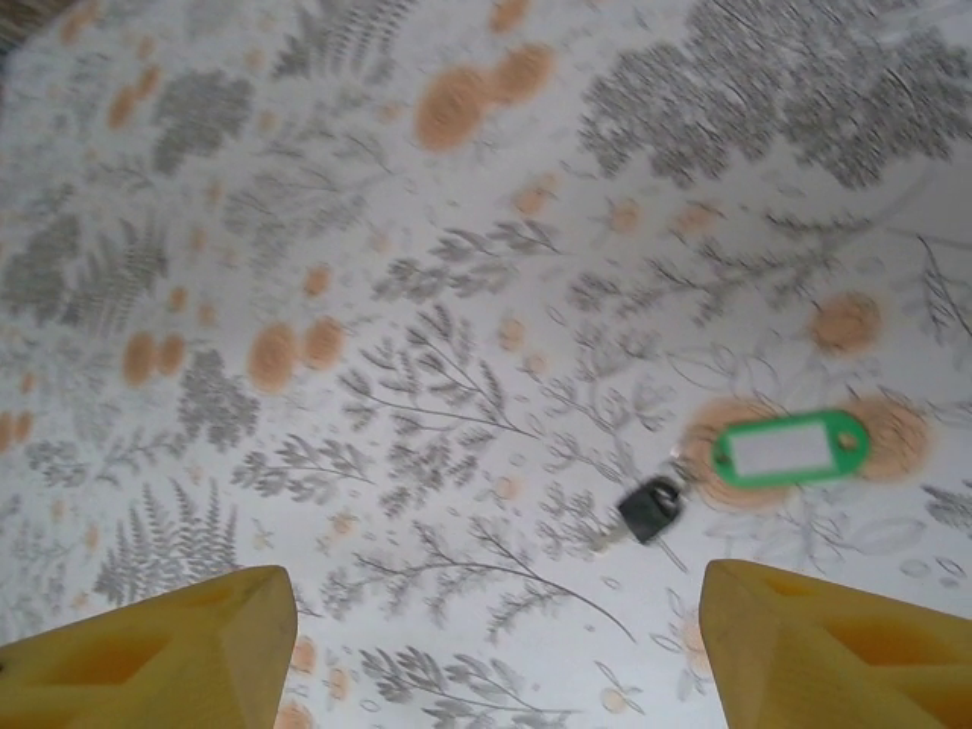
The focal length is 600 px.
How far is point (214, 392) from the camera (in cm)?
37.3
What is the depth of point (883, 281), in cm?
19.5
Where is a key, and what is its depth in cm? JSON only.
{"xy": [649, 509], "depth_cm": 22.1}
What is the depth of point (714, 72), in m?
0.24
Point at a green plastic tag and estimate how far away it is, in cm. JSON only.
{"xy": [825, 444], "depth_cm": 19.6}
